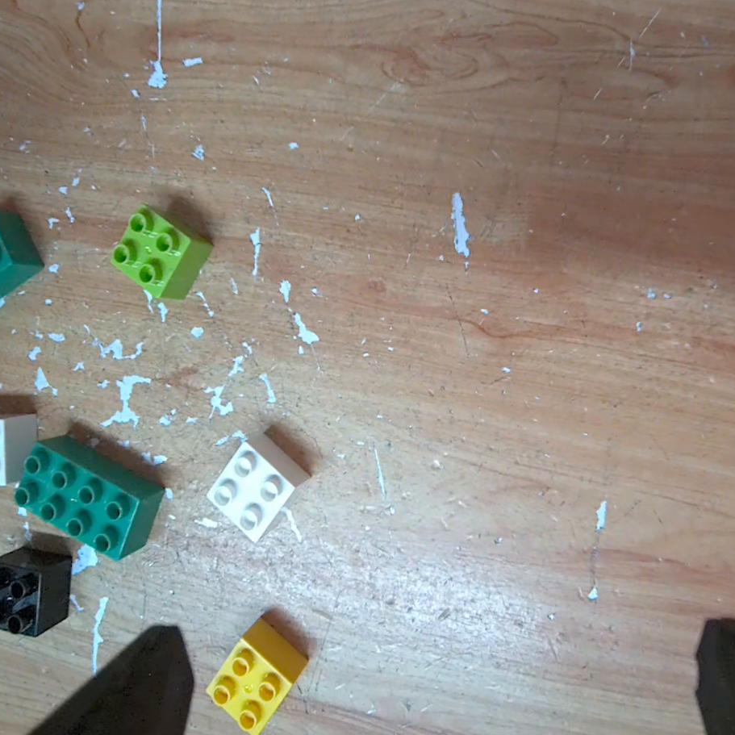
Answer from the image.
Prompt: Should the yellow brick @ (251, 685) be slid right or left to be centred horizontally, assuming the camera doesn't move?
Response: right

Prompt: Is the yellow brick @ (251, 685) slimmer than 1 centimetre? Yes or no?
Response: No

